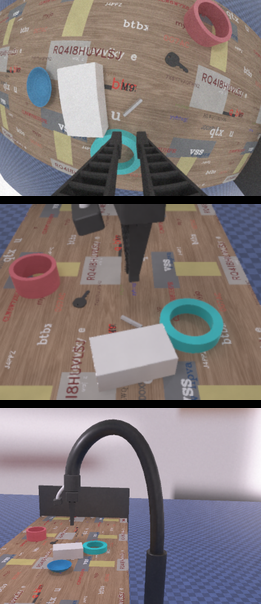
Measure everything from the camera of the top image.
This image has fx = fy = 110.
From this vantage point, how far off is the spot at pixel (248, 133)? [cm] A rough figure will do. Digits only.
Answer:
22
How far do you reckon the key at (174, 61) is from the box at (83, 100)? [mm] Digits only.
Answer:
172
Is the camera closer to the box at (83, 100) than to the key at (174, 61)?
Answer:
Yes
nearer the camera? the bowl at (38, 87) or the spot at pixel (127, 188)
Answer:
bowl at (38, 87)
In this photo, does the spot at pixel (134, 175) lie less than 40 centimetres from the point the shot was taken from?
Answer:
Yes
